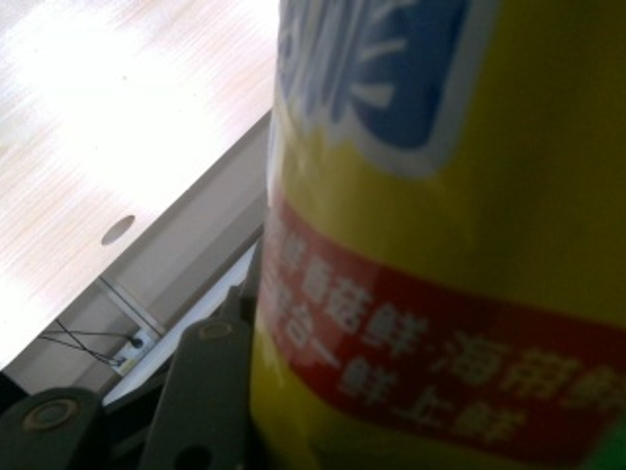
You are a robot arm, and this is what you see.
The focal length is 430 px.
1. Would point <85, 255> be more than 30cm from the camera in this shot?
yes
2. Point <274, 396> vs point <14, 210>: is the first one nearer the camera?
yes
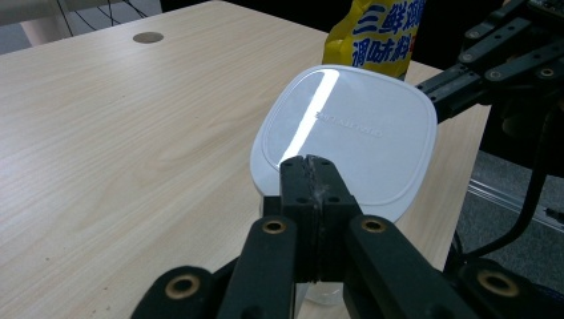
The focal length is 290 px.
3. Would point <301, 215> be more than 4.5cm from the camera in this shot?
yes
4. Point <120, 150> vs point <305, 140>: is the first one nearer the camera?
no
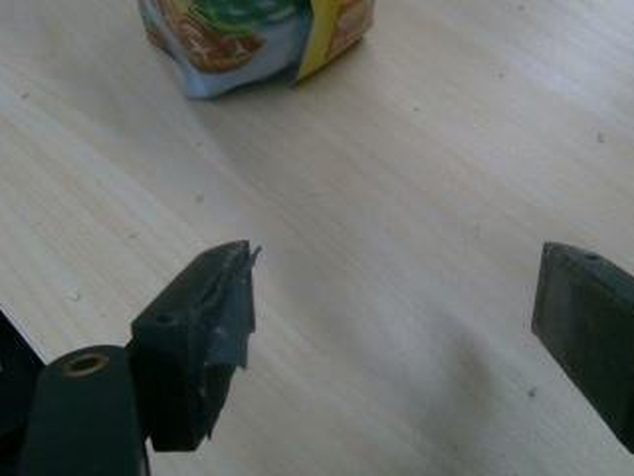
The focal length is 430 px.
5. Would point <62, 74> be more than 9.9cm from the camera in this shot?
yes
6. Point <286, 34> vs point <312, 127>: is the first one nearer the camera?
yes
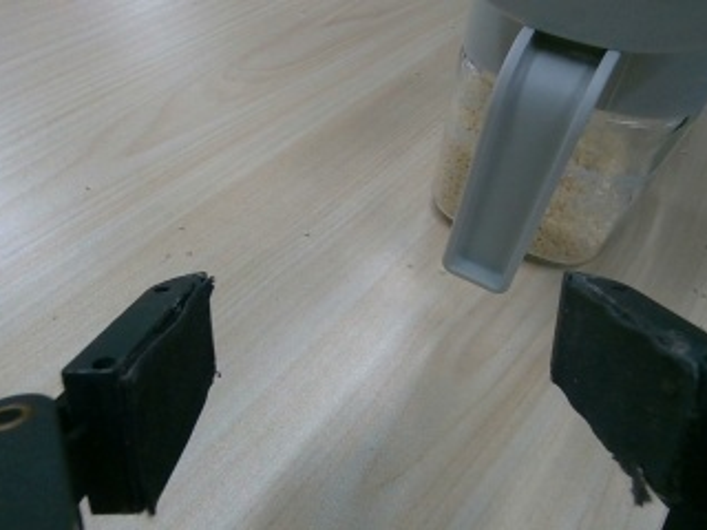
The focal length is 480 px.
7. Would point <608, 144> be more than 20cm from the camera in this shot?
no
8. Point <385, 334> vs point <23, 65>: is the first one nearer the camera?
yes
